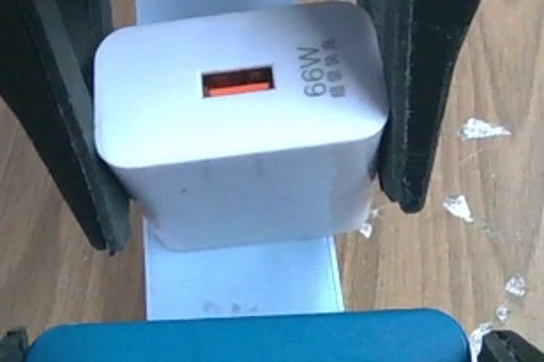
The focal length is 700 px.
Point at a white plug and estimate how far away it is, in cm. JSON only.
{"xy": [241, 120], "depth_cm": 11.6}
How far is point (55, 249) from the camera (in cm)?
19.1
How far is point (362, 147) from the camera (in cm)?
11.7
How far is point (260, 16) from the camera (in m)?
0.13
